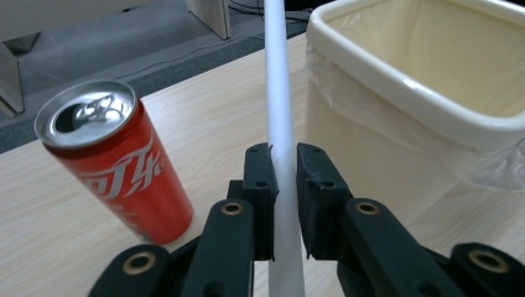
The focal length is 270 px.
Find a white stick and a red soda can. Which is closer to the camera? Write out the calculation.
White stick: at (285, 270), depth ≈ 8.5 cm
Red soda can: at (93, 126), depth ≈ 14.4 cm
Comparison: 8.5 < 14.4
Closer: white stick
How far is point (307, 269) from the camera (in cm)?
23.2
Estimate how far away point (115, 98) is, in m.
0.154
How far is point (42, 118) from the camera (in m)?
0.146
